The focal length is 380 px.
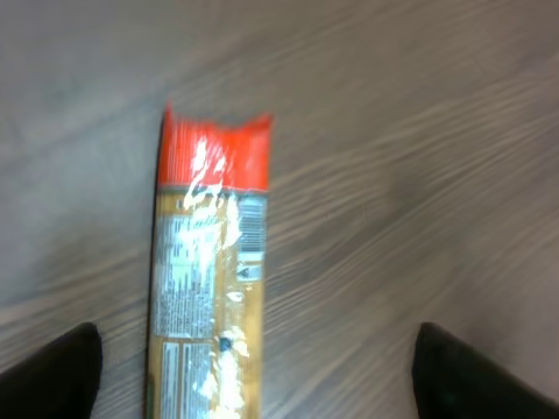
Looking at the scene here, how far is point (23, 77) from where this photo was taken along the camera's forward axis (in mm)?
249

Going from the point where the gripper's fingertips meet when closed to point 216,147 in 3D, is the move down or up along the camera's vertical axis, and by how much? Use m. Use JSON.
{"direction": "up", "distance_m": 0.078}

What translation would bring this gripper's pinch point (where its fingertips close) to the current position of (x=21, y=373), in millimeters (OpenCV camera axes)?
(-38, -4, -31)

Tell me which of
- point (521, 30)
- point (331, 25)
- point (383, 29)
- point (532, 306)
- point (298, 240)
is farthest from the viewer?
point (521, 30)

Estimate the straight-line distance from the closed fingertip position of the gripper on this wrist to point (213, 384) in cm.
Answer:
18.0

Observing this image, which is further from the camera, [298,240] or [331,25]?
[331,25]

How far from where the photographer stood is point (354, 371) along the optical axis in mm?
338

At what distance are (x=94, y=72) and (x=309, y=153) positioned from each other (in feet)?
0.600

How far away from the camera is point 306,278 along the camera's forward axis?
326mm

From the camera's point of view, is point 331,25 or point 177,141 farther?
point 331,25

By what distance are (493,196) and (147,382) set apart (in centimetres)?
38.9

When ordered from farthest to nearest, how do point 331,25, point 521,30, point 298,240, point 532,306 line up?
point 521,30 → point 532,306 → point 331,25 → point 298,240

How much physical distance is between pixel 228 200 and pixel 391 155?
186mm

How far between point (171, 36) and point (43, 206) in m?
0.163

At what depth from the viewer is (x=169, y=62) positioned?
0.292 metres

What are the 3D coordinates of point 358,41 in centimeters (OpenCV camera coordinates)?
(7.5, -16.2, 36.9)

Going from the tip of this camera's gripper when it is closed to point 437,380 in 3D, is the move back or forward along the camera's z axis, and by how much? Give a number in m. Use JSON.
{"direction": "back", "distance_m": 0.020}

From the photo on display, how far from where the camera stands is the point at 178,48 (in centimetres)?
29.6

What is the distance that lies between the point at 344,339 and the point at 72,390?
287 mm

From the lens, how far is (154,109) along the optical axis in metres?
0.284

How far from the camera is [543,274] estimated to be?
0.449 m

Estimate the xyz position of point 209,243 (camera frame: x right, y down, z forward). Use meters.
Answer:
(-0.048, 0.023, 0.255)

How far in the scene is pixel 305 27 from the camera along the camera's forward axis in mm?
346

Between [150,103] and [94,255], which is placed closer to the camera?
[94,255]

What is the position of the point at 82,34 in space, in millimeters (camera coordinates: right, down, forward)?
(-146, -129, 267)

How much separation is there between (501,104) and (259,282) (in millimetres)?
357

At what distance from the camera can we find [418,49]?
1.311 feet
